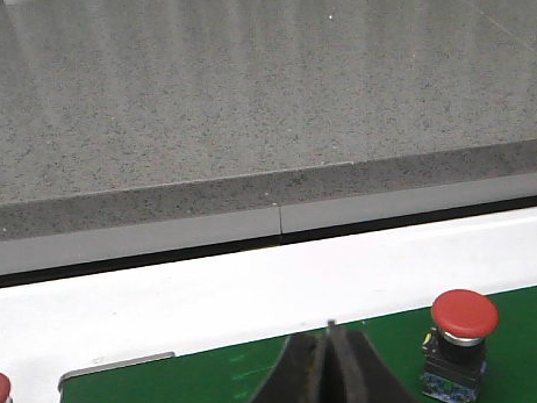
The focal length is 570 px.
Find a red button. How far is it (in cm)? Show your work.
Location: (465, 314)
Edges: (431, 313), (498, 313)
Size in pixels = 498 - 431 = 67 px
True size ~ 4.1 cm
Depth = focal length * true size / size in pixels = 570 * 4.1 / 67 = 34.9 cm
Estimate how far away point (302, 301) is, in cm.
55.1
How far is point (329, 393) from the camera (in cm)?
10.1
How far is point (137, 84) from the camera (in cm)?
71.2
